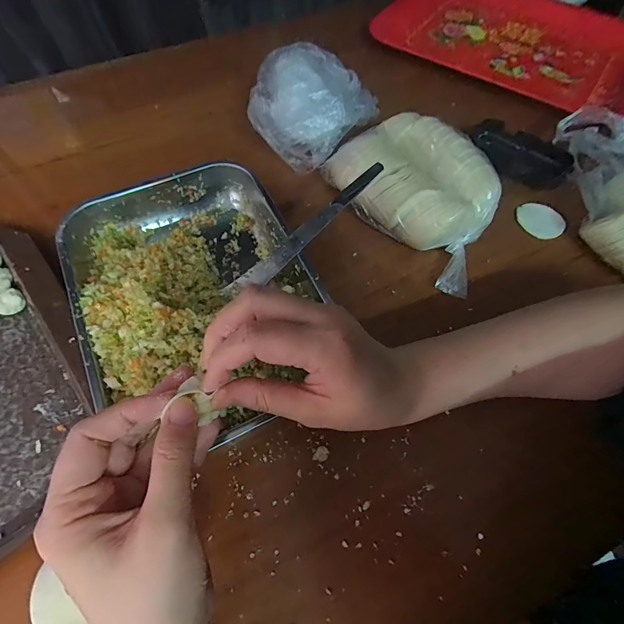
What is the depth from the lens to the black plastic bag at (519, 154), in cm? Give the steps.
Edge pixels: (465, 132), (568, 175)
Physical size parallel to the image plane ≈ 12.9 cm
Apparent size = √((568 − 465)² + (175 − 132)²) = 112 px
Focal length ≈ 360 px
Distance = focal length × physical size / apparent size = 360 × 12.9 / 112 = 41.5 cm
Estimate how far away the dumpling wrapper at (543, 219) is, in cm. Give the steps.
Edge pixels: (518, 206), (561, 235)
Physical size parallel to the image plane ≈ 5.4 cm
Apparent size = √((561 − 518)² + (235 − 206)²) = 52 px
Distance = focal length × physical size / apparent size = 360 × 5.4 / 52 = 37.4 cm
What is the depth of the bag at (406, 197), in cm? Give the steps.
Edge pixels: (324, 162), (466, 294)
Physical size parallel to the image plane ≈ 19.5 cm
Apparent size = √((466 − 324)² + (294 − 162)²) = 194 px
Distance = focal length × physical size / apparent size = 360 × 19.5 / 194 = 36.2 cm
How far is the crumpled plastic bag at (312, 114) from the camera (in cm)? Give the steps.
Edge pixels: (266, 57), (340, 141)
Physical size parallel to the image plane ≈ 12.5 cm
Apparent size = √((340 − 266)² + (141 − 57)²) = 112 px
Distance = focal length × physical size / apparent size = 360 × 12.5 / 112 = 40.2 cm
